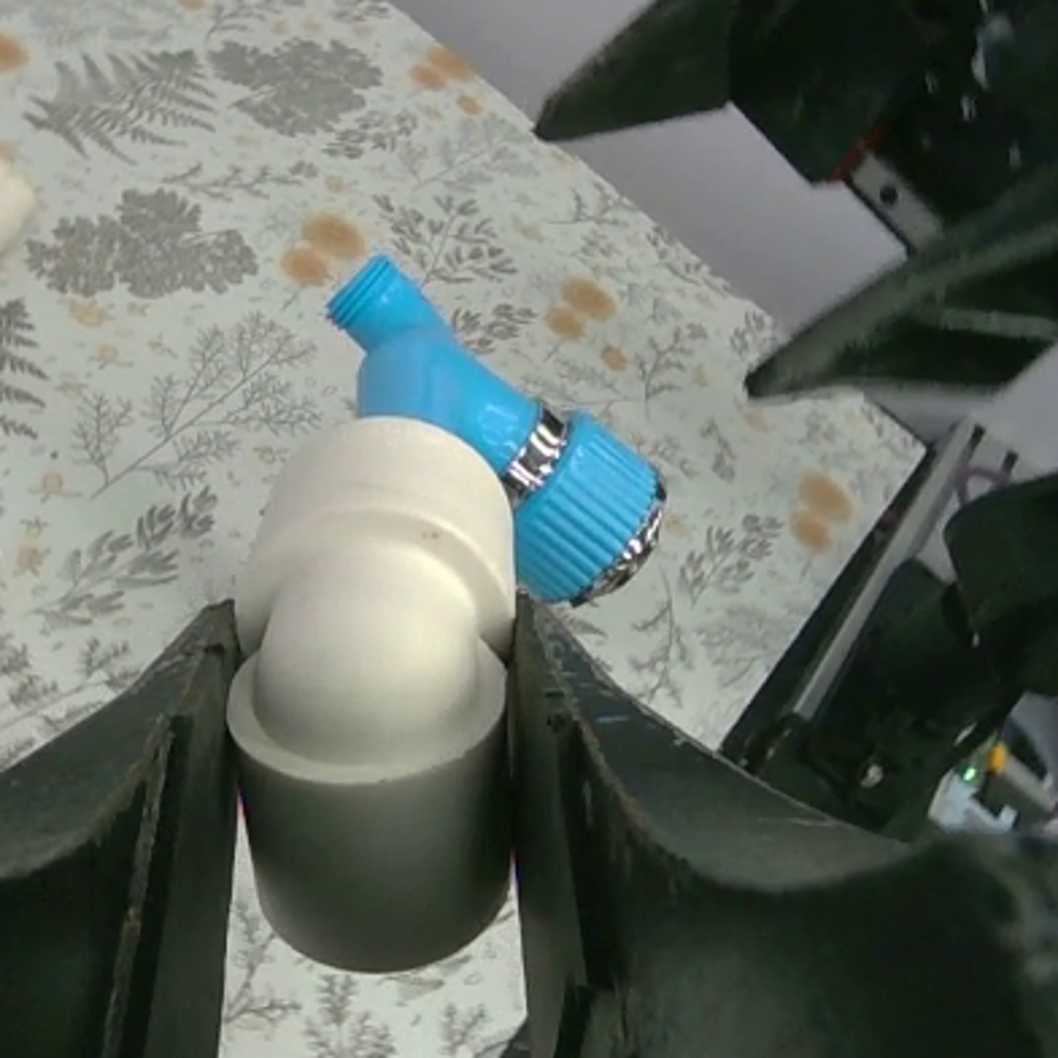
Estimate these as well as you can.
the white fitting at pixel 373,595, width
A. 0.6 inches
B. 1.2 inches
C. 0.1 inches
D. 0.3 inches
B. 1.2 inches
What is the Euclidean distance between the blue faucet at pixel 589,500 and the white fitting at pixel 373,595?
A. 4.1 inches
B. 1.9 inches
A. 4.1 inches
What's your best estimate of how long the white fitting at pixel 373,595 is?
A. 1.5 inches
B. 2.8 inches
B. 2.8 inches
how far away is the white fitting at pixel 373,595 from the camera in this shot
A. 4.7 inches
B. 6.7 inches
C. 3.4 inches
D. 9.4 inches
A. 4.7 inches
